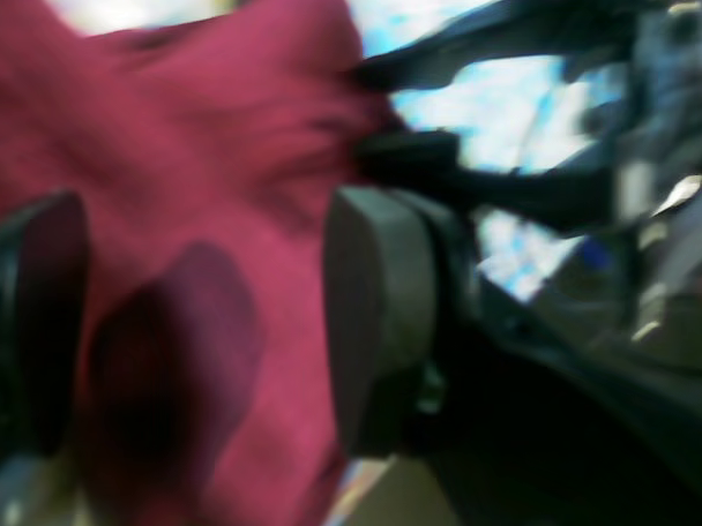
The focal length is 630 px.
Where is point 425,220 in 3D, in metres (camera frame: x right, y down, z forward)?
(0.010, -0.006, 0.095)

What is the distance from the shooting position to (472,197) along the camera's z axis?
24.7cm

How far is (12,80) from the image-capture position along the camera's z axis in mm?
147

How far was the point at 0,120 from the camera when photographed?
146 millimetres

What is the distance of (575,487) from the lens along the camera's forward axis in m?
0.072

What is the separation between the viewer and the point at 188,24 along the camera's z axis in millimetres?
214

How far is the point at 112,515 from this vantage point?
173mm

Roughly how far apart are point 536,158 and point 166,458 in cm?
38.9

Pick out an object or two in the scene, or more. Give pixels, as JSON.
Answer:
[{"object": "t-shirt", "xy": [121, 128]}]

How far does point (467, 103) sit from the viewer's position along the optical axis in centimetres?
39.8

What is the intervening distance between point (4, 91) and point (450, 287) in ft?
0.409

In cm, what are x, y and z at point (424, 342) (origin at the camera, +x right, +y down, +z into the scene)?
(0.9, 1.1, 8.8)

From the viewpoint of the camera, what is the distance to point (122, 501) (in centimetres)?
17.0
